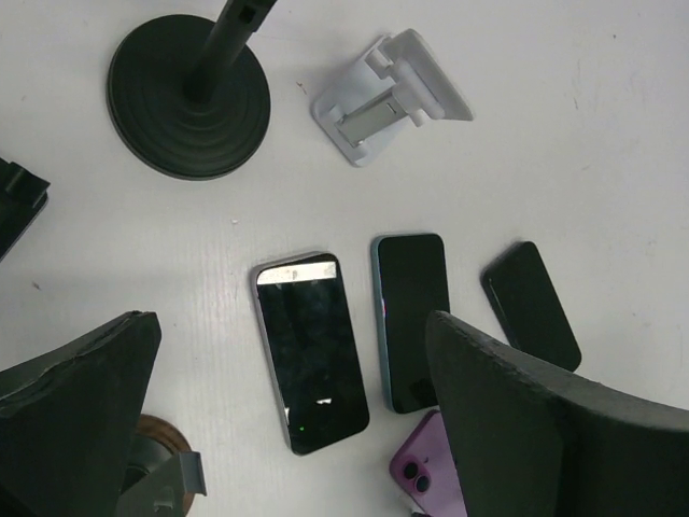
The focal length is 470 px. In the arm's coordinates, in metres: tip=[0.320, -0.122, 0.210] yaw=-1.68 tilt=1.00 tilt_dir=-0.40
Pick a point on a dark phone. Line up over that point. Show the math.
Dark phone: at (517, 282)
Going straight down, the gripper lands at: (178, 305)
Gap right in the picture ≈ 0.312 m
Gap up in the picture ≈ 0.020 m
Picture right, in the arm's axes = (cos(yaw), sin(yaw)) = (cos(-1.68), sin(-1.68)) = (-0.109, -0.994)
Picture up, in the arm's axes = (-sin(yaw), cos(yaw)) = (0.994, -0.109)
Move = gap right * picture right + gap up * picture up = 0.312 * (-0.109, -0.994) + 0.020 * (0.994, -0.109) = (-0.014, -0.312) m
Target = tip + move = (0.320, -0.122) + (-0.014, -0.312) = (0.306, -0.434) m
Distance to move = sqrt((-0.014)^2 + (-0.312)^2) = 0.312 m
Lined up to begin with (within 0.02 m)? 0.312 >= 0.02, so no
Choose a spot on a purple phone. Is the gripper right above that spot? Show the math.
Purple phone: at (422, 465)
Going straight down, the gripper lands at: (178, 305)
Gap right in the picture ≈ 0.199 m
Gap up in the picture ≈ -0.133 m
Picture right, in the arm's axes = (cos(yaw), sin(yaw)) = (cos(-1.68), sin(-1.68)) = (-0.109, -0.994)
Picture up, in the arm's axes = (-sin(yaw), cos(yaw)) = (0.994, -0.109)
Move = gap right * picture right + gap up * picture up = 0.199 * (-0.109, -0.994) + (-0.133) * (0.994, -0.109) = (-0.154, -0.183) m
Target = tip + move = (0.320, -0.122) + (-0.154, -0.183) = (0.166, -0.305) m
Distance to move = sqrt((-0.154)^2 + (-0.183)^2) = 0.239 m
Lined up (within 0.02 m)? 0.239 >= 0.02, so no
